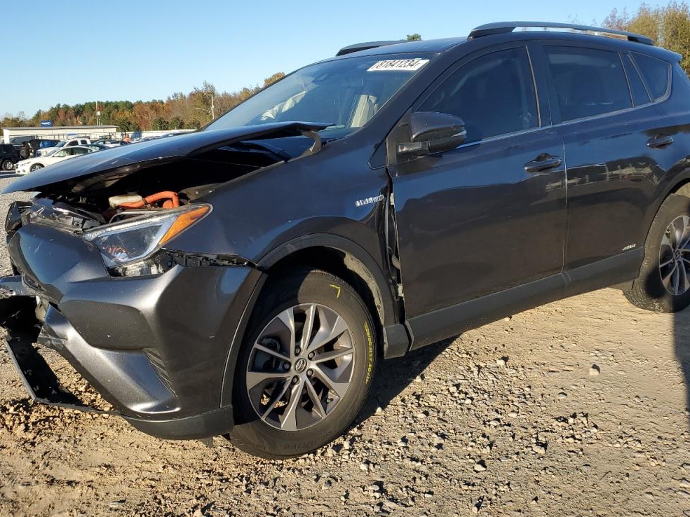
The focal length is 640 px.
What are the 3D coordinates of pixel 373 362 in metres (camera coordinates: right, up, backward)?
(0.14, -0.51, -3.15)

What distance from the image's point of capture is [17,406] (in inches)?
143

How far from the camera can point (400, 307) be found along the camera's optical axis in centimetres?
321

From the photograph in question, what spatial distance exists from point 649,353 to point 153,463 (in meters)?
3.01

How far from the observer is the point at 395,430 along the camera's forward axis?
127 inches

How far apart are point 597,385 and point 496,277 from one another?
855mm

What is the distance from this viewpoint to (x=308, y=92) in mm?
4064

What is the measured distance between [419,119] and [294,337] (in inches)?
48.3

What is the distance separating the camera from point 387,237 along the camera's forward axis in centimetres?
310

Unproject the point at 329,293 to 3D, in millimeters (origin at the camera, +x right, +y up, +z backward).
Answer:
(-72, -158, -2932)

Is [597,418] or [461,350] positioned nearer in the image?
[597,418]

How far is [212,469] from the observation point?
2.98 metres

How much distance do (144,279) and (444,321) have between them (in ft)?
5.22

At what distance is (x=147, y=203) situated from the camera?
9.52ft

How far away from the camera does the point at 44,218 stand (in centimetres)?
310

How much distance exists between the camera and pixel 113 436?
10.9 ft

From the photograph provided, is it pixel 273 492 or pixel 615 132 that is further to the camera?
pixel 615 132

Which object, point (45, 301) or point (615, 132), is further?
point (615, 132)

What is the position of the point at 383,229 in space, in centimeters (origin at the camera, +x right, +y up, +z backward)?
(19, 14, -309)

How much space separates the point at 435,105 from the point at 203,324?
1731mm

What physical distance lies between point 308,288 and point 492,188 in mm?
1236

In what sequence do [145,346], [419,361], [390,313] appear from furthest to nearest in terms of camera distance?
[419,361] → [390,313] → [145,346]

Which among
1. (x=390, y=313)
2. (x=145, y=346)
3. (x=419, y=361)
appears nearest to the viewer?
(x=145, y=346)
